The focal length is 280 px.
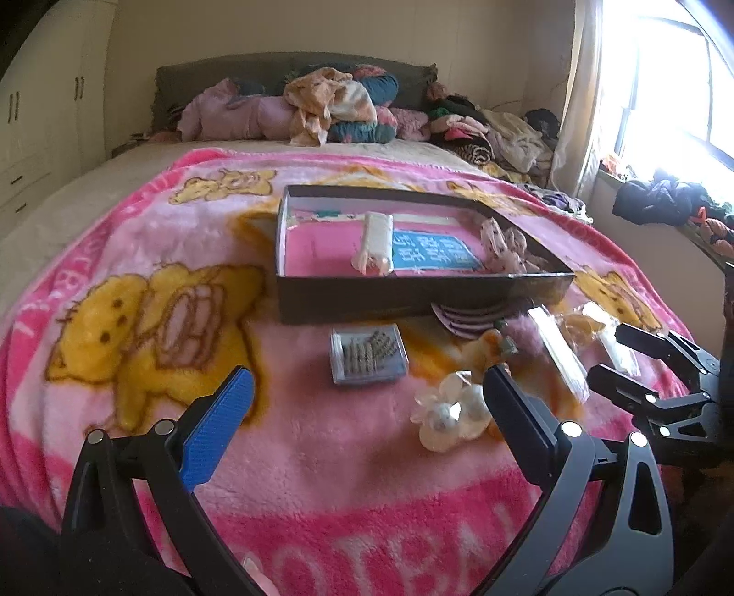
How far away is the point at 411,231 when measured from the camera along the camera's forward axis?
35.4 cm

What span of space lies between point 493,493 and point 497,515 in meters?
0.014

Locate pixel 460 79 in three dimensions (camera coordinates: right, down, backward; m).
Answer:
(0.783, -1.772, -1.764)

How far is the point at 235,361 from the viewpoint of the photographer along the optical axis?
0.533 ft

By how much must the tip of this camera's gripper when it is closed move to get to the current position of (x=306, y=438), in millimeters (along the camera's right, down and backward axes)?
(-32, 44, -4)

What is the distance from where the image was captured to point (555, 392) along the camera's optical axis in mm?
174

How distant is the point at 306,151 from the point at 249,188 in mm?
534

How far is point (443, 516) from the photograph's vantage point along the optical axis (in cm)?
10.7

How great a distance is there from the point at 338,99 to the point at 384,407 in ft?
4.079

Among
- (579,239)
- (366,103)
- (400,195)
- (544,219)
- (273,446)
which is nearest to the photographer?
(273,446)

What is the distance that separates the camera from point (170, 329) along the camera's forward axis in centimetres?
17.0

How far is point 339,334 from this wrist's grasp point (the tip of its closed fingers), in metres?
0.043

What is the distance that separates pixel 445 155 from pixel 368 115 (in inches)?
15.99

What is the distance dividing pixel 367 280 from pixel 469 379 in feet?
0.294

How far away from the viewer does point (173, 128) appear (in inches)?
49.28

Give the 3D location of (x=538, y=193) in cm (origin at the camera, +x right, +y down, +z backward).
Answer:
(101.1, -57.8, -136.1)

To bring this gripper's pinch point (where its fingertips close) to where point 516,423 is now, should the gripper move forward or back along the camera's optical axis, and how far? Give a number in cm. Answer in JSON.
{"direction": "back", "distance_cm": 5.9}

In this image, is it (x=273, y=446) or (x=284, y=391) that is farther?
(x=284, y=391)

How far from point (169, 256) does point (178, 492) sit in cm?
27.7

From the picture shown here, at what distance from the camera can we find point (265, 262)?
10.04 inches

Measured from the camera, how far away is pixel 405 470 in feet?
0.417

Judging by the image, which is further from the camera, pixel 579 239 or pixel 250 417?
pixel 579 239

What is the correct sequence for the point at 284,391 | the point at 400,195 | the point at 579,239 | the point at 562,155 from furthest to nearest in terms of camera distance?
the point at 562,155
the point at 579,239
the point at 400,195
the point at 284,391

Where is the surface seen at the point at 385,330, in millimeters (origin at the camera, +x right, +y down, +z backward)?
(12, 24, -173)

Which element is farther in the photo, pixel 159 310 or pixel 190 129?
pixel 190 129

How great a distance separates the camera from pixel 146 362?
146mm

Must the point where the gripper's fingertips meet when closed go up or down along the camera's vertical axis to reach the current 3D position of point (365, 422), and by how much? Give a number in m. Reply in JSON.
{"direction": "down", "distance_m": 0.039}
